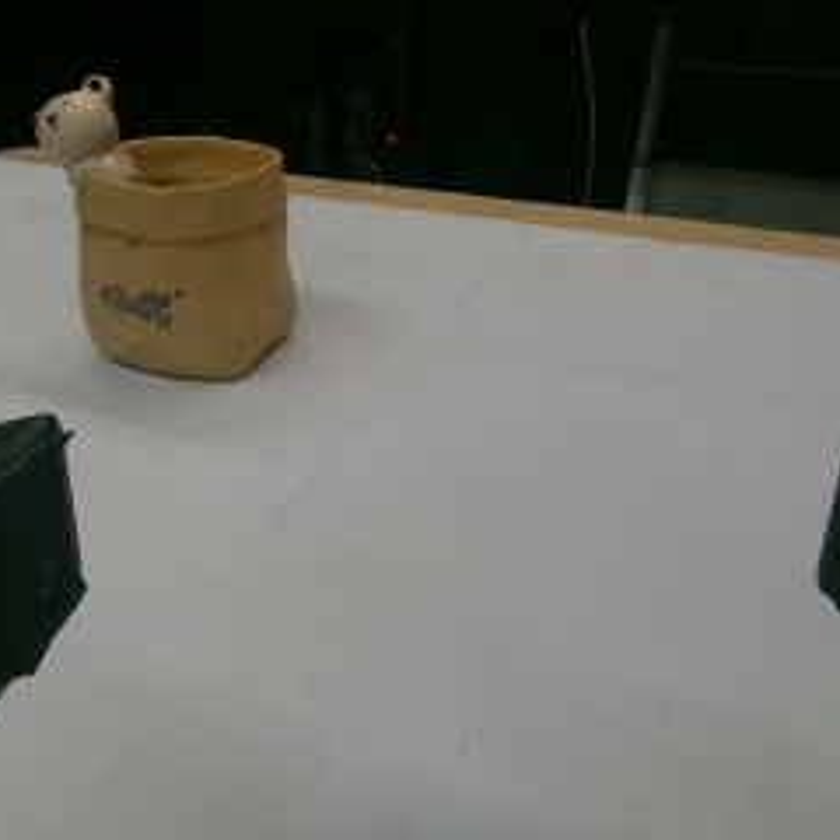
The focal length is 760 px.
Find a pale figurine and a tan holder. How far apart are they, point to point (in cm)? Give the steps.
Pale figurine: at (71, 120), depth ≈ 25.8 cm
Tan holder: at (187, 274), depth ≈ 27.1 cm
Gap across the image ≈ 6.2 cm
Depth gap = 27.1 − 25.8 = 1.3 cm
Straight-line distance = √(gap across the image² + depth gap²) = √(6.2² + 1.3²) = 6.3 cm
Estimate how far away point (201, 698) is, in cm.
17.6
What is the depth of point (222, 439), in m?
0.265
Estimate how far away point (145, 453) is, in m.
0.259
